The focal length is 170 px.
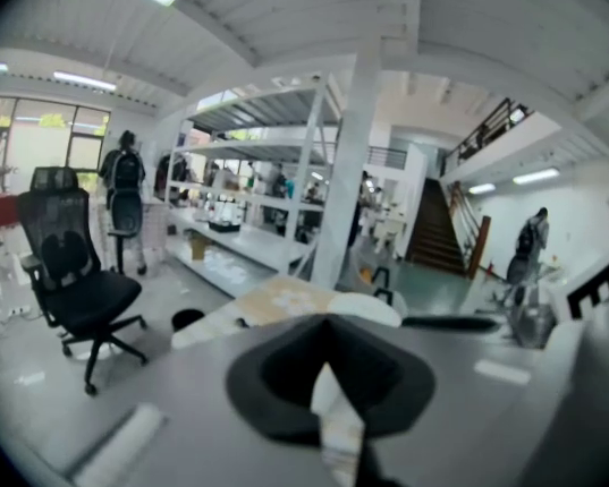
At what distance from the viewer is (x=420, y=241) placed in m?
3.439

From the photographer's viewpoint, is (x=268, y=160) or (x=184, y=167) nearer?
(x=268, y=160)

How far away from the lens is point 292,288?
2.617 ft

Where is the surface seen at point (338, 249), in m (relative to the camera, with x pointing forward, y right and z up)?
(1.448, 0.291, -0.056)

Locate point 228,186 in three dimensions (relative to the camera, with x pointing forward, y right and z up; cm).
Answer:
(182.3, -87.6, 63.8)

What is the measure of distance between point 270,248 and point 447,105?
26.397ft

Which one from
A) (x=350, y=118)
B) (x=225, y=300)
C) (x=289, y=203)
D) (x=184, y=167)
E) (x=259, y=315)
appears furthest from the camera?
(x=184, y=167)

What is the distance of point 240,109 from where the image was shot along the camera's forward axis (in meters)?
1.353

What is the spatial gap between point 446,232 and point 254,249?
14.289 ft

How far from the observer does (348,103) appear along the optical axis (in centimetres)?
116.6

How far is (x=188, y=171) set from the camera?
169.27 inches

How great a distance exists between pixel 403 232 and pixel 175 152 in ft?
12.439

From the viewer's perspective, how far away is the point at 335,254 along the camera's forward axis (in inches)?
57.53

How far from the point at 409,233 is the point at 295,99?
2.803 m

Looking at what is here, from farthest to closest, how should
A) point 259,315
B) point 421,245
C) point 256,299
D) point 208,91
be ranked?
point 421,245 > point 208,91 > point 256,299 > point 259,315

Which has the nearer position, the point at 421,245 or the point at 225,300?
the point at 225,300

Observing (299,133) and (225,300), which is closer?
(225,300)

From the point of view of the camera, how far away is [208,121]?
171.3cm

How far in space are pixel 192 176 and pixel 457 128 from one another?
9209 millimetres

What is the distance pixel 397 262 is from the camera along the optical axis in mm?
3280

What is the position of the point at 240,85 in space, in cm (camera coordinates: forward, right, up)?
(188.1, -101.0, 229.7)

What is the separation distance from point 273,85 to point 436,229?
21.947 feet

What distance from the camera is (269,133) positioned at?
18.984ft
